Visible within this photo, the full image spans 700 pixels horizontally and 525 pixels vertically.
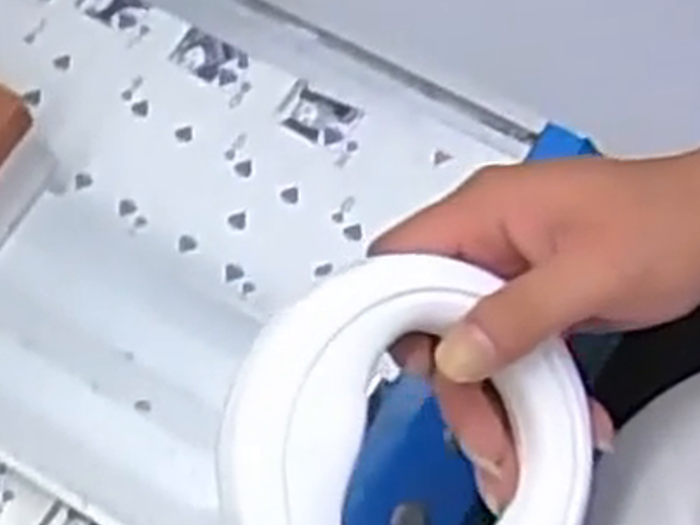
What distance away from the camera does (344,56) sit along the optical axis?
26.49 inches

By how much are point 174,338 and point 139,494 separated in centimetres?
7.5

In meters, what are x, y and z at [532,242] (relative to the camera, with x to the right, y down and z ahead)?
(0.060, -0.007, 0.426)

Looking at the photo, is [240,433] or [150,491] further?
[150,491]

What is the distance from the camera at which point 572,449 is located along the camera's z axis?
0.431 meters

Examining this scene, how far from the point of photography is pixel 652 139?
951 millimetres

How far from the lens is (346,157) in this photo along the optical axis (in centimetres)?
64.8

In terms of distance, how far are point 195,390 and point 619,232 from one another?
8.86 inches

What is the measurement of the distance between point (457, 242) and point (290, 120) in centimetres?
24.3

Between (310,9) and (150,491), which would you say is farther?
(310,9)

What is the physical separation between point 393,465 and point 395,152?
0.161m

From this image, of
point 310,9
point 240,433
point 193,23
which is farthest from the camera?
point 310,9

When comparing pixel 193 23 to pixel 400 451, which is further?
pixel 193 23

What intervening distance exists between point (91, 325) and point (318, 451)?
21.9 centimetres

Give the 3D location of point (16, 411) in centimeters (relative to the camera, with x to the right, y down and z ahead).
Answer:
(-15.3, 6.8, 57.6)

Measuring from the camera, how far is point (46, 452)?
0.568m

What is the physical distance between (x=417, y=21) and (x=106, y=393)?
444 millimetres

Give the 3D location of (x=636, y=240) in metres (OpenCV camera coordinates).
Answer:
(0.094, -0.007, 0.422)

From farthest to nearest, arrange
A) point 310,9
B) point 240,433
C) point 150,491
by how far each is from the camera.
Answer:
point 310,9
point 150,491
point 240,433

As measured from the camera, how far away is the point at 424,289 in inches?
16.35

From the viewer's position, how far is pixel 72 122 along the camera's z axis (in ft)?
2.191

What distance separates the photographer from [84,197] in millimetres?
648

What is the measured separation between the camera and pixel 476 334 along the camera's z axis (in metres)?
0.413
